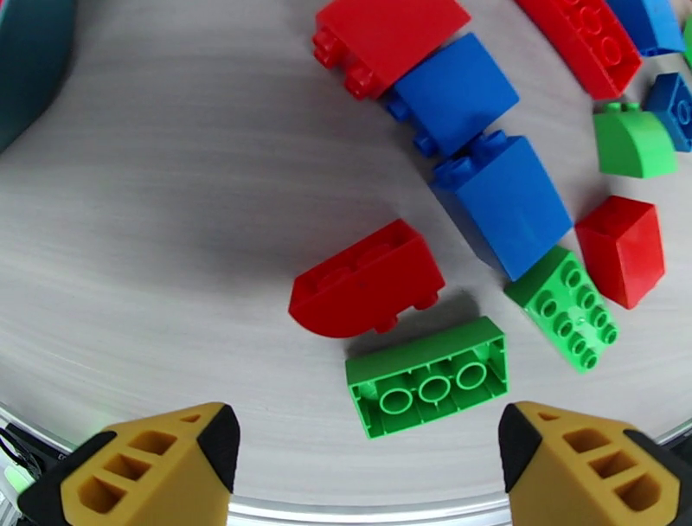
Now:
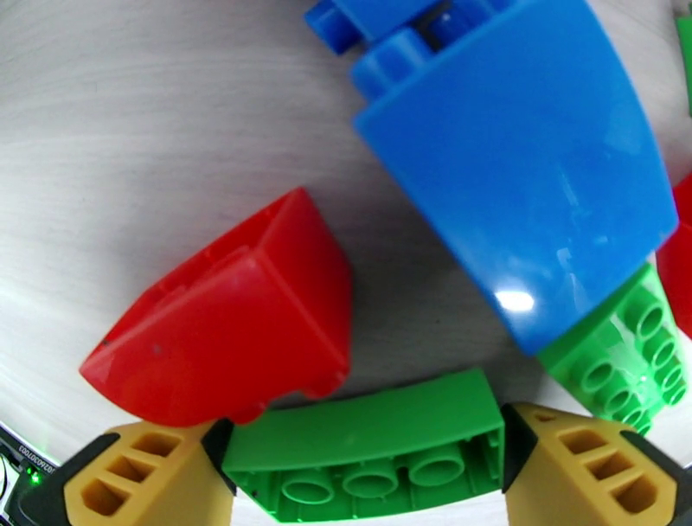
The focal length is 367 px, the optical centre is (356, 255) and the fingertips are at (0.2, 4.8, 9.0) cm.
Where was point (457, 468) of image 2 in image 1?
[482, 373]
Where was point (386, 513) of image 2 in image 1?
[442, 415]
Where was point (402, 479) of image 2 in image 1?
[452, 383]
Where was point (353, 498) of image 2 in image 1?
[420, 405]
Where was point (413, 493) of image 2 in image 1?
[456, 398]
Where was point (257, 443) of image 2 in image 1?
[371, 362]
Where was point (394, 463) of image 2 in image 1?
[449, 367]
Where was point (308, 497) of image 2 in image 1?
[395, 406]
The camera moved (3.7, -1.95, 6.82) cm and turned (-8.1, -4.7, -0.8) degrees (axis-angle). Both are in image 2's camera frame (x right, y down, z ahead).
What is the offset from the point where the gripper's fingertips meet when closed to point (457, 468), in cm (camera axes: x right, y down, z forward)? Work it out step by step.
Match in image 1: (482, 373)
Lens distortion: too large to triangulate
Depth by eye ≈ 7.4 cm
Right of the camera ≈ 2.4 cm
Down from the camera ≈ 5.1 cm
From the fingertips = (right, down, depth) − fingertips = (2.4, 5.1, 7.4) − (0.2, 4.8, 9.0) = (2.2, 0.3, -1.6) cm
Between the fingers? maybe
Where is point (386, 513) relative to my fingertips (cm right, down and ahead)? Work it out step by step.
Match in image 1: (442, 415)
Lens distortion: too large to triangulate
Depth by eye ≈ 7.6 cm
Right of the camera ≈ 0.8 cm
Down from the camera ≈ 6.7 cm
From the fingertips = (right, down, depth) − fingertips = (0.8, 6.7, 7.6) − (0.2, 4.8, 9.0) = (0.6, 1.9, -1.4) cm
Between the fingers? yes
